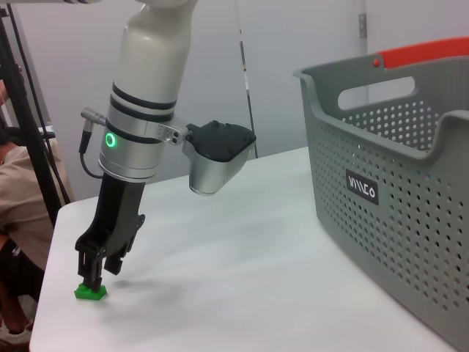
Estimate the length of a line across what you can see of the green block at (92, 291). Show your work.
Physical size ≈ 3.5 cm
Opposite edges: (75, 290), (106, 293)
Size in pixels = √((106 − 75)² + (293 − 290)²) = 31 px
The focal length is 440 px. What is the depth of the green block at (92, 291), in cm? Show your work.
Depth = focal length × physical size ÷ size in pixels = 440 × 3.5 ÷ 31 = 49.7 cm
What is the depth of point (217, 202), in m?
0.700
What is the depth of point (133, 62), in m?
0.373
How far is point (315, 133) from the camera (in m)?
0.502
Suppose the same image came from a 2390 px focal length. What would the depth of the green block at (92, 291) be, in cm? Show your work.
Depth = focal length × physical size ÷ size in pixels = 2390 × 3.5 ÷ 31 = 269.8 cm
